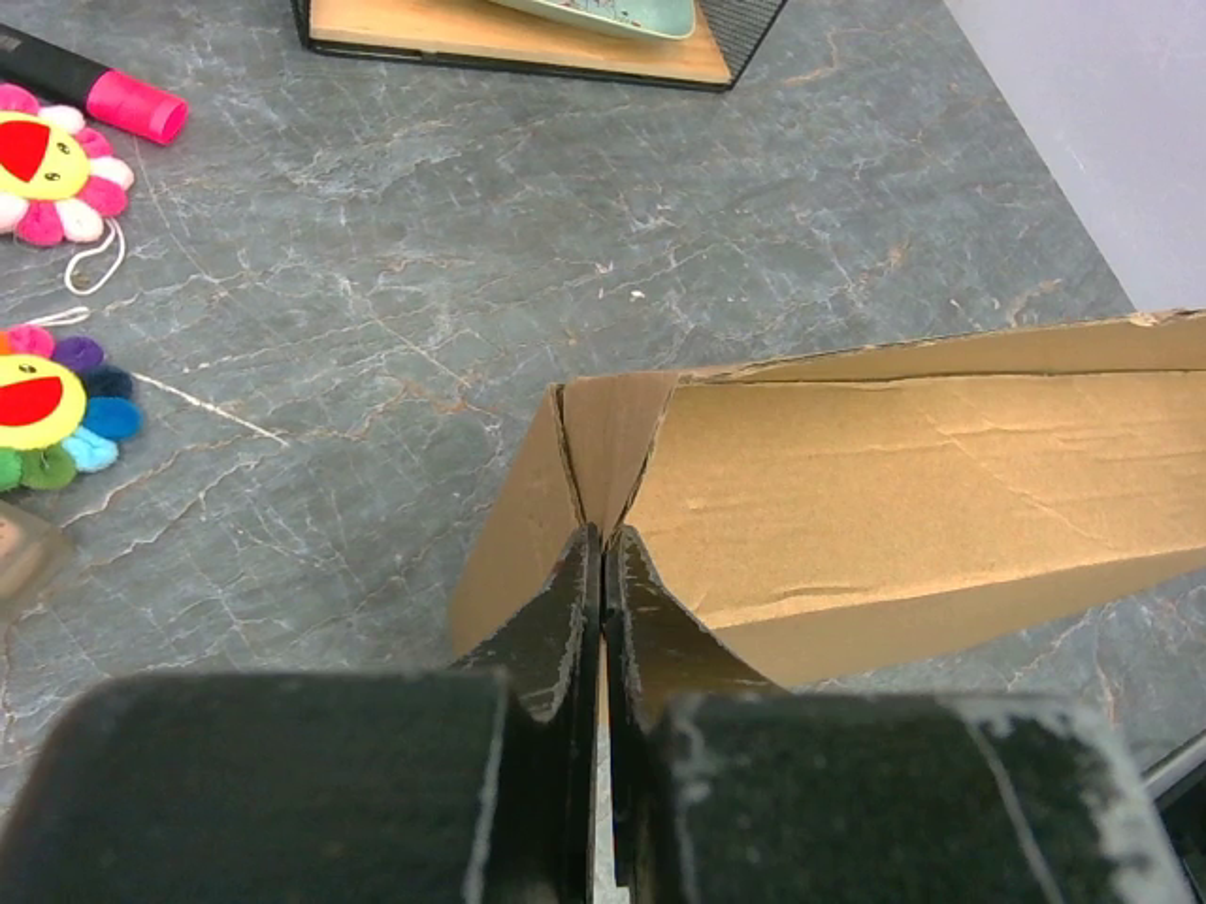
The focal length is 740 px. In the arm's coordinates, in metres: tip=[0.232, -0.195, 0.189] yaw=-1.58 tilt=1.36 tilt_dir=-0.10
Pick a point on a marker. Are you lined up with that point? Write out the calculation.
Marker: pixel (115, 98)
Where the gripper would land if lowered vertically: (605, 546)
Gap right in the picture ≈ -0.178 m
Gap up in the picture ≈ 0.247 m
Picture right, in the arm's axes = (cos(yaw), sin(yaw)) = (cos(-1.58), sin(-1.58)) = (-0.009, -1.000)
Picture up, in the arm's axes = (-sin(yaw), cos(yaw)) = (1.000, -0.009)
Move = gap right · picture right + gap up · picture up = -0.178 · (-0.009, -1.000) + 0.247 · (1.000, -0.009) = (0.249, 0.176) m
Goal = tip + move = (0.232, -0.195) + (0.249, 0.176) = (0.481, -0.019) m
Length of the move = √(0.249² + 0.176²) = 0.305 m
Lined up (within 0.02 m)? 0.305 ≥ 0.02, so no
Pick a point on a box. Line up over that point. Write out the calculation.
Box: pixel (856, 509)
Where the gripper would land if lowered vertically: (605, 546)
Gap right in the picture ≈ 0.067 m
Gap up in the picture ≈ 0.019 m
Picture right, in the arm's axes = (cos(yaw), sin(yaw)) = (cos(-1.58), sin(-1.58)) = (-0.009, -1.000)
Picture up, in the arm's axes = (-sin(yaw), cos(yaw)) = (1.000, -0.009)
Move = gap right · picture right + gap up · picture up = 0.067 · (-0.009, -1.000) + 0.019 · (1.000, -0.009) = (0.018, -0.067) m
Goal = tip + move = (0.232, -0.195) + (0.018, -0.067) = (0.250, -0.262) m
Length of the move = √(0.018² + (-0.067)²) = 0.069 m
Already lined up (within 0.02 m)? 0.069 ≥ 0.02, so no
